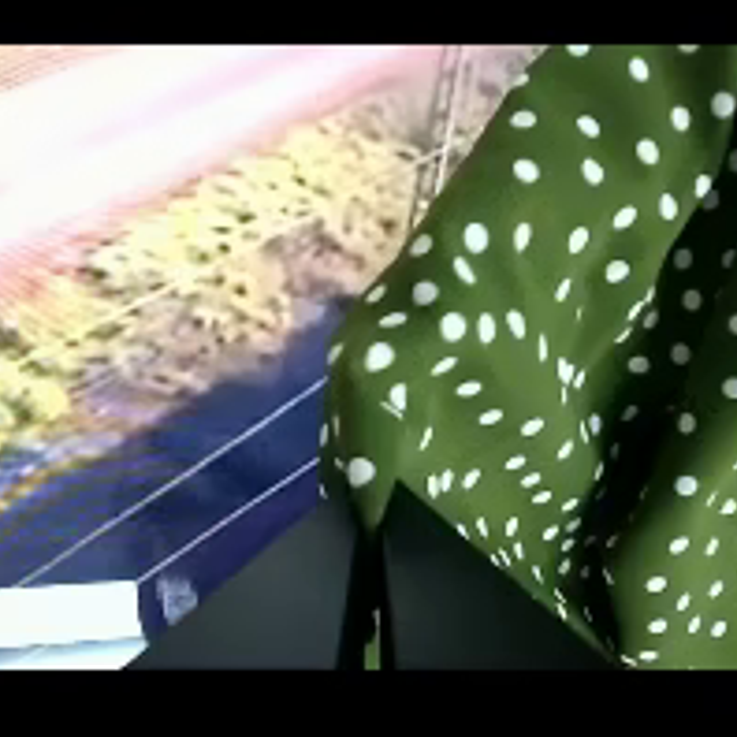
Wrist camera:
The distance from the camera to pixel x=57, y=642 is 200 mm.
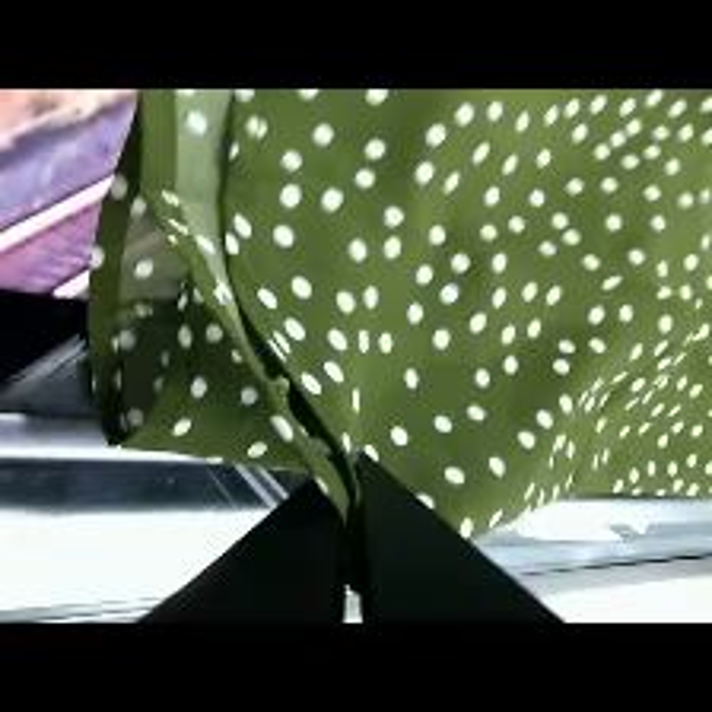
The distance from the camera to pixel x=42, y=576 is 215 mm.
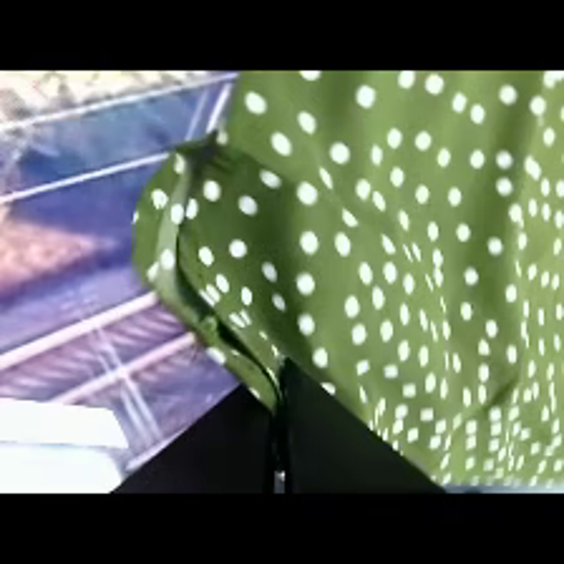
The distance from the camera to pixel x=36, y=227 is 156 mm.
